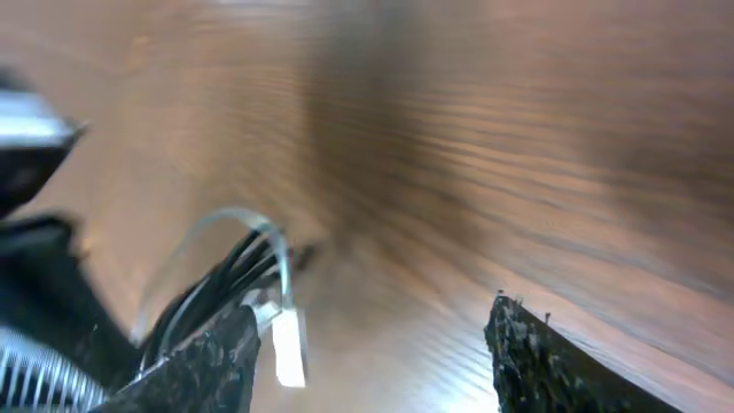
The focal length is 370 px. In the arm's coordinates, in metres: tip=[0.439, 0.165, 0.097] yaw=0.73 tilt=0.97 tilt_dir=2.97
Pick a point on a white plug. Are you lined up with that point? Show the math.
White plug: at (288, 345)
Where the gripper would land, going straight down: (517, 327)
Offset right in the picture ~ -0.175 m
Offset up in the picture ~ -0.020 m
Picture right, in the arm's axes = (cos(yaw), sin(yaw)) = (cos(0.73), sin(0.73)) = (0.745, 0.667)
Picture up, in the arm's axes = (-sin(yaw), cos(yaw)) = (-0.667, 0.745)
Move = offset right * picture right + offset up * picture up = -0.175 * (0.745, 0.667) + (-0.020) * (-0.667, 0.745) = (-0.117, -0.132) m
Target = tip + move = (0.439, 0.165) + (-0.117, -0.132) = (0.322, 0.033) m
Length of the move = sqrt((-0.117)**2 + (-0.132)**2) = 0.176 m
Lined up (within 0.02 m)? 0.176 >= 0.02, so no
